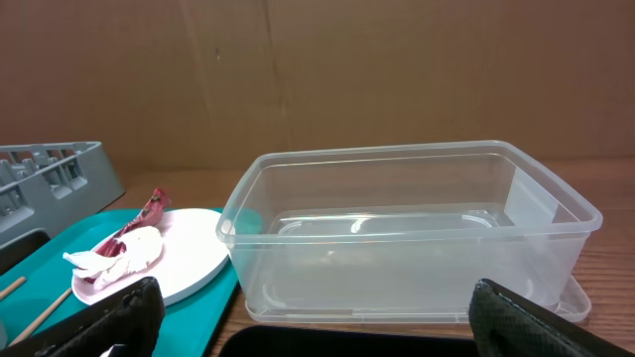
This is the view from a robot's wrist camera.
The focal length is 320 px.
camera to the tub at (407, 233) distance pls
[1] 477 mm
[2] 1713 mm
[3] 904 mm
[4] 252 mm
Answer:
[4] 252 mm
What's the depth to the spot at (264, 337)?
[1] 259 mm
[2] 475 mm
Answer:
[1] 259 mm
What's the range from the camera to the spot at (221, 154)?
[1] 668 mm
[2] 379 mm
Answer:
[1] 668 mm
